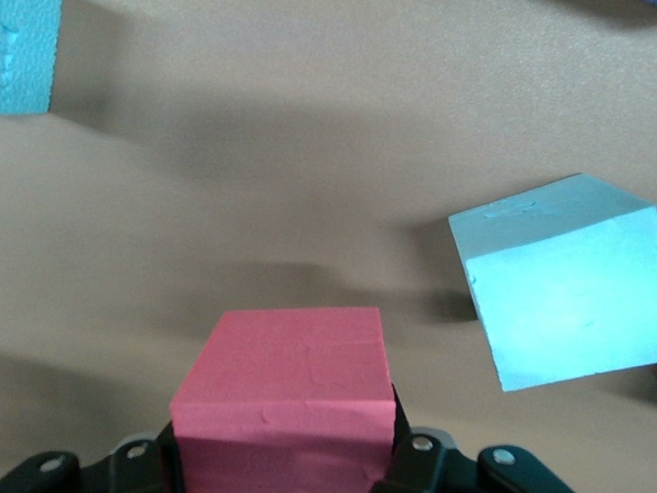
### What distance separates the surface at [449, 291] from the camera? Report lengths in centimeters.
21.8

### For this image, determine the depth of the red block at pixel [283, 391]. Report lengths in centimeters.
11.3

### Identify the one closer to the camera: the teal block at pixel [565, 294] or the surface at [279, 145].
teal block at pixel [565, 294]

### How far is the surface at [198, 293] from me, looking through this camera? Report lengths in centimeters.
24.0

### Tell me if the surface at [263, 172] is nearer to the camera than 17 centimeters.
Nope.

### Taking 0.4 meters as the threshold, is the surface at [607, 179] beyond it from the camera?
Nope.

